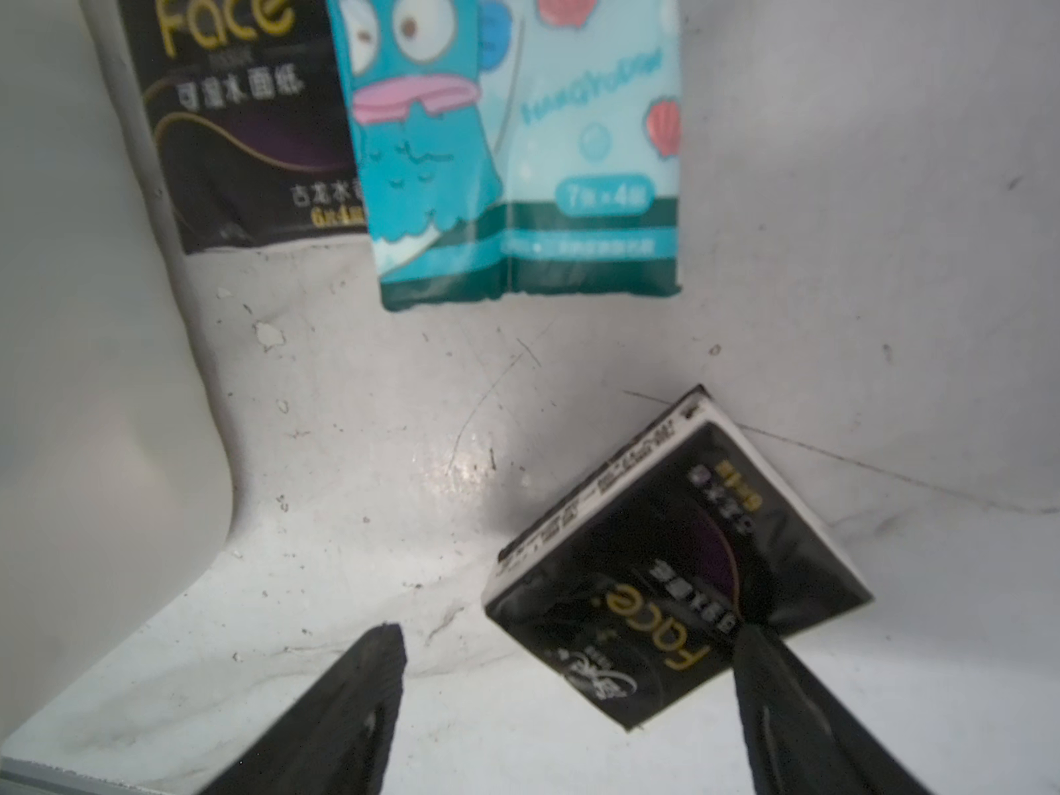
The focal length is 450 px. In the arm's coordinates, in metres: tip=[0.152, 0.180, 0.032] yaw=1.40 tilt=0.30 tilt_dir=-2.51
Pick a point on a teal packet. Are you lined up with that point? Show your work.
Teal packet: pixel (513, 103)
Where the gripper would land: (576, 643)
Offset right in the picture ≈ -0.007 m
Offset up in the picture ≈ 0.094 m
Picture right, in the arm's axes = (cos(yaw), sin(yaw)) = (cos(1.40), sin(1.40)) = (0.170, 0.985)
Picture up, in the arm's axes = (-sin(yaw), cos(yaw)) = (-0.985, 0.170)
Move = offset right × picture right + offset up × picture up = -0.007 × (0.170, 0.985) + 0.094 × (-0.985, 0.170) = (-0.094, 0.009) m
Goal = tip + move = (0.152, 0.180) + (-0.094, 0.009) = (0.058, 0.189) m
Length of the move = √((-0.094)² + 0.009²) = 0.094 m
Lined up (within 0.02 m)? 0.094 ≥ 0.02, so no
